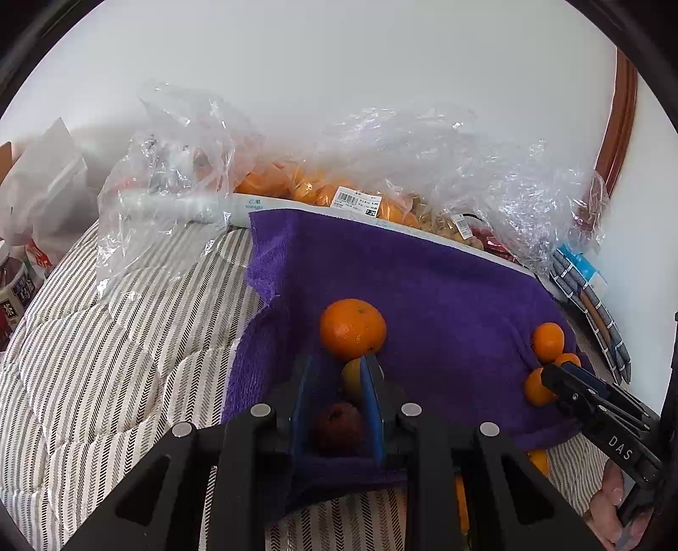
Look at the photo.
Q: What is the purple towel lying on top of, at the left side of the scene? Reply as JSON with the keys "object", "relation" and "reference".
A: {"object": "purple towel", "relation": "on", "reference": "striped quilted fabric"}
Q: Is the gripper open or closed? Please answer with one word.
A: Open
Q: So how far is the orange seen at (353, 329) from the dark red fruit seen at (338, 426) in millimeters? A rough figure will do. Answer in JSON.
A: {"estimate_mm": 58}
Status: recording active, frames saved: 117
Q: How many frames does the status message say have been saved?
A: The status message says 117 frames have been saved.
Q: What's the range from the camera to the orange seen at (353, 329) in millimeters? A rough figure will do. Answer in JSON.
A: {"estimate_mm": 152}
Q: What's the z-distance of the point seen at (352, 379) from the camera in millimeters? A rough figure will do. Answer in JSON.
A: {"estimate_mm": 138}
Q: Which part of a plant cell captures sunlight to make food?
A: The chloroplast
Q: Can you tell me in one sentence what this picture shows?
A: A black gripper reaches toward some fruit on a purple towel, with clear plastic bags of produce behind it and a striped quilted fabric underneath.
